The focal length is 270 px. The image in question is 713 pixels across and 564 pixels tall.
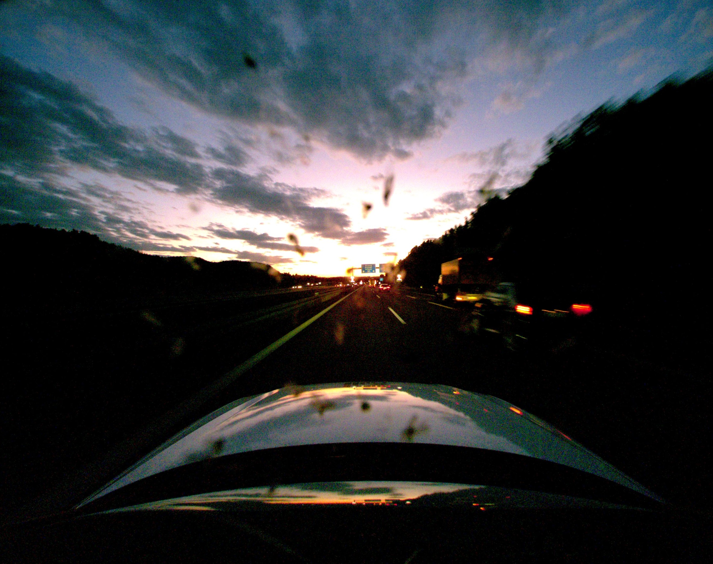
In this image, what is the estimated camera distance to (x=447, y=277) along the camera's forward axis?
1834cm

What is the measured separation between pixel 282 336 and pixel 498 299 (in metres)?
5.78

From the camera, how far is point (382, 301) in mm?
21737

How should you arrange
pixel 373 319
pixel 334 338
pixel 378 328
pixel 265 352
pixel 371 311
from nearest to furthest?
1. pixel 265 352
2. pixel 334 338
3. pixel 378 328
4. pixel 373 319
5. pixel 371 311

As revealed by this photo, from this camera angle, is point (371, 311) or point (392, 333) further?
point (371, 311)

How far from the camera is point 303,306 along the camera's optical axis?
15661 mm

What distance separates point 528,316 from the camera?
16.7ft

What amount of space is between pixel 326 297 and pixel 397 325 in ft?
49.2

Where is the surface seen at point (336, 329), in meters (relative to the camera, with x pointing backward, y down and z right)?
(-8.78, 1.60, -0.81)

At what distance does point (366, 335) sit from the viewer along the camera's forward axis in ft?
25.1

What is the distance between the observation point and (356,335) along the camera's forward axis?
7757 millimetres

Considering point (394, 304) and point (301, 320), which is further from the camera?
point (394, 304)

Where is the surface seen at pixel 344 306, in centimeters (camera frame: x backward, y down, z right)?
(-1711, 167, -110)

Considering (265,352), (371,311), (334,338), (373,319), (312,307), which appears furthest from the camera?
(312,307)

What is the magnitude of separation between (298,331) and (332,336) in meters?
1.53

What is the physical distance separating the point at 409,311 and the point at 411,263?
6172 cm

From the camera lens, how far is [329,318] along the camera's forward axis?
11497mm

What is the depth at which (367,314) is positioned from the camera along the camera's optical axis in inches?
513

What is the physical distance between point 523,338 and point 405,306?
11.4 meters

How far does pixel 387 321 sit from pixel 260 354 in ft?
18.8

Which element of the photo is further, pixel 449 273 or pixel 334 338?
pixel 449 273

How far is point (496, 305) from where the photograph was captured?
6.23 meters

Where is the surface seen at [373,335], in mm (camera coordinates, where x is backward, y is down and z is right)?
(-7597, 1555, 339)
